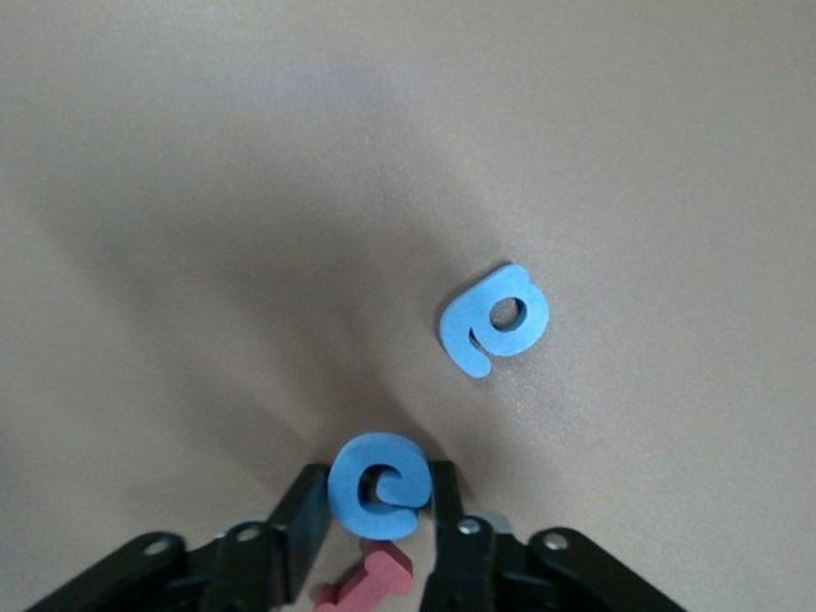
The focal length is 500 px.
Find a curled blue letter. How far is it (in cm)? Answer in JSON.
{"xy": [379, 487], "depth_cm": 14.9}
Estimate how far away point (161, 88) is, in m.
0.142
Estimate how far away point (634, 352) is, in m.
0.154
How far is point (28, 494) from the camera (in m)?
0.149
